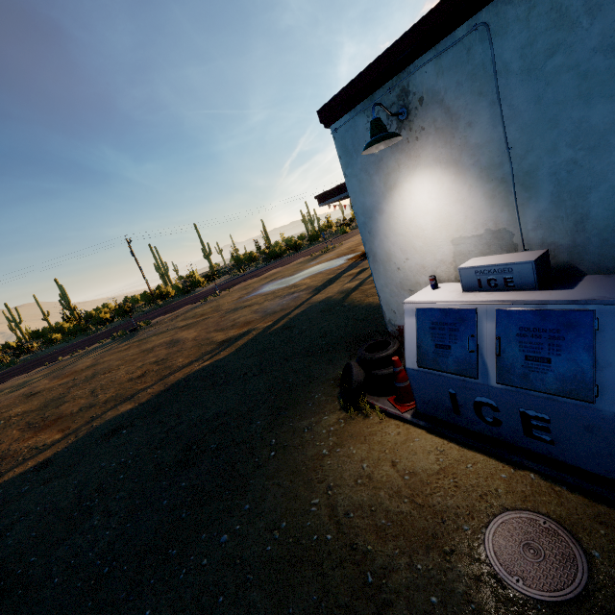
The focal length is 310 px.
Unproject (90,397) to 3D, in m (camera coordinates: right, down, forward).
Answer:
(-7.68, 3.18, 10.90)

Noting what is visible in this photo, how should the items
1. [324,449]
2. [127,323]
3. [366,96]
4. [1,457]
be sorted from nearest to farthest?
1. [366,96]
2. [324,449]
3. [1,457]
4. [127,323]

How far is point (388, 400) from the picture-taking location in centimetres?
453

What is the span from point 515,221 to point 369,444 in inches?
122

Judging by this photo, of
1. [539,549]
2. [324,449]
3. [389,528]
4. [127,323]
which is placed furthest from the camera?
[127,323]

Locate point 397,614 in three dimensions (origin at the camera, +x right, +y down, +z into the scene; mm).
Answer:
(686, 2344, 2348)

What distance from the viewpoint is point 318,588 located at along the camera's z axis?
2713 mm

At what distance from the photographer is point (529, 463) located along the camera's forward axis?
2922 mm

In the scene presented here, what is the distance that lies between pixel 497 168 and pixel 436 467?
3.18m

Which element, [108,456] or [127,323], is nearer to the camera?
[108,456]

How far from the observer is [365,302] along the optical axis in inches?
413

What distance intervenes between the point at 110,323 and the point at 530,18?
128 feet

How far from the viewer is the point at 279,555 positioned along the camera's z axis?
312 cm

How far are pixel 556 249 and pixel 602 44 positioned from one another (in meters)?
1.56

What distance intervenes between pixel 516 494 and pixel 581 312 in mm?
1716

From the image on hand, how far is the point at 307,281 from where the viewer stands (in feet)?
59.8

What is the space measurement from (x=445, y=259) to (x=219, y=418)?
5132 millimetres

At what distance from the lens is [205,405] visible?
23.5 feet

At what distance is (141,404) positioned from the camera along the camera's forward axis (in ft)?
28.4

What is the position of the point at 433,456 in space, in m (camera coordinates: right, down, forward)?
(1.42, 1.68, 3.46)

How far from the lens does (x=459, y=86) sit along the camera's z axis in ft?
10.0

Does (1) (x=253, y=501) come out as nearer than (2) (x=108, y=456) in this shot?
Yes

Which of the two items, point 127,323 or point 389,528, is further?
point 127,323
